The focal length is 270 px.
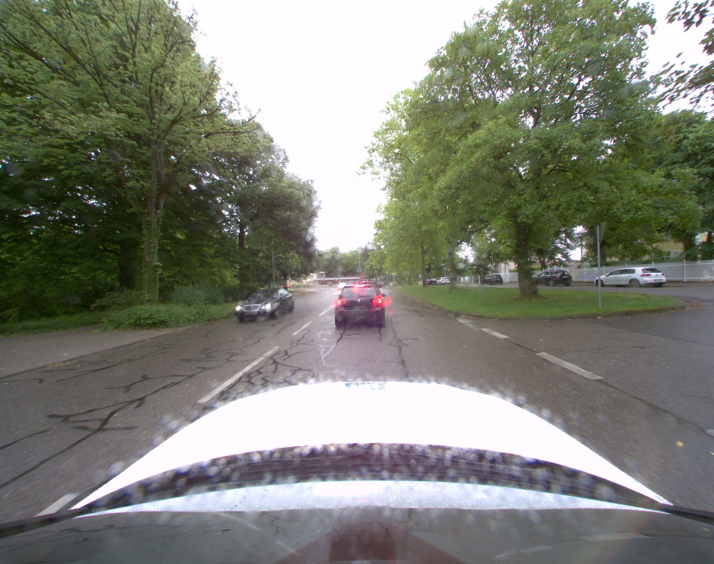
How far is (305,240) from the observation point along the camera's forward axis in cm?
1982

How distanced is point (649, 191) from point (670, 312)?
3.92 metres

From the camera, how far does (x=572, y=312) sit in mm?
9265

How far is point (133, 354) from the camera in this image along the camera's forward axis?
6515mm

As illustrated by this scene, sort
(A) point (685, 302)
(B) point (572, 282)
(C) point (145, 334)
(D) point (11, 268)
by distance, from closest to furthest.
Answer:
1. (C) point (145, 334)
2. (A) point (685, 302)
3. (D) point (11, 268)
4. (B) point (572, 282)

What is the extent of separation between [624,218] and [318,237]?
18.2 meters

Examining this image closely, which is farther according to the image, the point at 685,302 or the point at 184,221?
the point at 184,221

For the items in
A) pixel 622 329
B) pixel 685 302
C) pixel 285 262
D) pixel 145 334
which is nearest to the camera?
pixel 622 329

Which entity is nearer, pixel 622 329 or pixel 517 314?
pixel 622 329

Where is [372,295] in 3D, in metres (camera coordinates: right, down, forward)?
(0.34, 0.50, 8.86)

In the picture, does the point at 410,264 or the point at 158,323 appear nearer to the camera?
the point at 158,323

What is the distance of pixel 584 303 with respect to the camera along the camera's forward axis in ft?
34.9

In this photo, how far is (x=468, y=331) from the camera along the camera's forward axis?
793 centimetres

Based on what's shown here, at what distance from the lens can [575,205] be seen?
9301 millimetres

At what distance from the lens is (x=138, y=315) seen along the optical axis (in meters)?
10.6

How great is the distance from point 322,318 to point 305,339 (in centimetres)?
415

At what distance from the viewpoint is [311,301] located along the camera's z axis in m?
23.7

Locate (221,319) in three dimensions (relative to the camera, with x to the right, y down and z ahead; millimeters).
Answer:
(-6861, 1859, 13017)

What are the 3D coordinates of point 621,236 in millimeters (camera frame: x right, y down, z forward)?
(11104, -1863, 11429)

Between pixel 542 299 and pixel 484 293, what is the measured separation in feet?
21.8

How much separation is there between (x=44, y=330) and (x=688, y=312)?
22681 mm

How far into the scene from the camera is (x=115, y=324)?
1060 cm

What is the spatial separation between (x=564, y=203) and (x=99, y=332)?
1782cm
